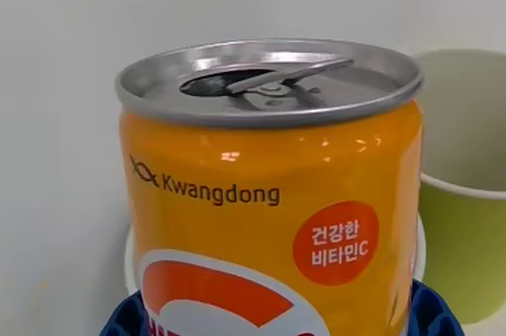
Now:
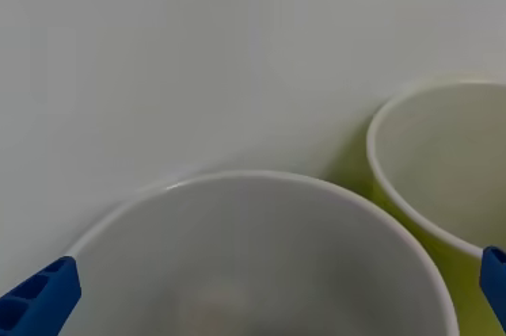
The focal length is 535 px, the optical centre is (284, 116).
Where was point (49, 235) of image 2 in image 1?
[117, 202]
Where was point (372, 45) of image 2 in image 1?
[351, 32]
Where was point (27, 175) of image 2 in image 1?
[100, 160]
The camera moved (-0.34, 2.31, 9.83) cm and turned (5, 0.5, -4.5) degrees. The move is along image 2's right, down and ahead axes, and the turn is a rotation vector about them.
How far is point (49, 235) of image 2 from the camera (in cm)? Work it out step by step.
Same point in image 1: (117, 202)
Lens distortion: small
Corrected for the turn = (117, 202) rotated by (-5, -0.5, 4.5) degrees = (101, 237)
Shift in x = 101 - 49 = 52 px
Pixels from centre = 101 - 284 = -183 px
Depth = (focal length * move right - pixels from centre * move ahead) / shift = (535 * (-0.34) - (-183) * 9.83) / 52 = (-181.9 - (-1798.89)) / 52 = 1616.99 / 52 = 31.1 cm
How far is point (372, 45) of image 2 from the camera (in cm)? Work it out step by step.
Same point in image 1: (351, 32)
Lens distortion: small
Corrected for the turn = (351, 32) rotated by (-5, -0.5, 4.5) degrees = (350, 85)
Shift in y = 85 - 45 = 40 px
Pixels from centre = 85 - 116 = -31 px
Depth = (focal length * move down - pixels from centre * move ahead) / shift = (535 * 2.31 - (-31) * 9.83) / 40 = (1235.85 - (-304.73)) / 40 = 1540.58 / 40 = 38.5 cm
